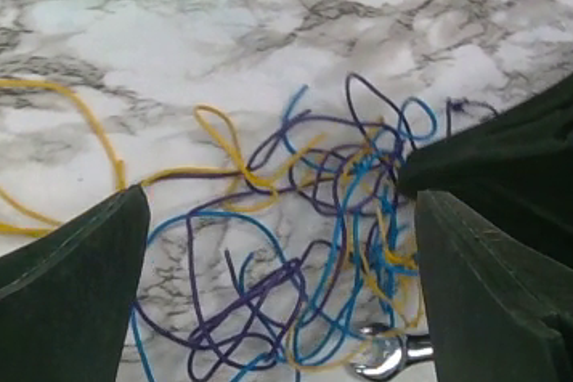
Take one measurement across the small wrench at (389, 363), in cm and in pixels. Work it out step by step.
Physical size ≈ 1.9 cm
Endpoints: (386, 380), (396, 335)
Size in pixels = √((396 − 386)² + (380 − 335)²) = 46 px
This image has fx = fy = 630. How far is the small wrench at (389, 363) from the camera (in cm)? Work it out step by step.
Distance = focal length × physical size / size in pixels = 630 × 1.9 / 46 = 26.0 cm
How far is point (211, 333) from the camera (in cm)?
25.1
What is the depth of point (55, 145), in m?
0.252
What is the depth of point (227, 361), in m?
0.250
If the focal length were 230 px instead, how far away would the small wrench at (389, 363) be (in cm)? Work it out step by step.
Distance = focal length × physical size / size in pixels = 230 × 1.9 / 46 = 9.5 cm
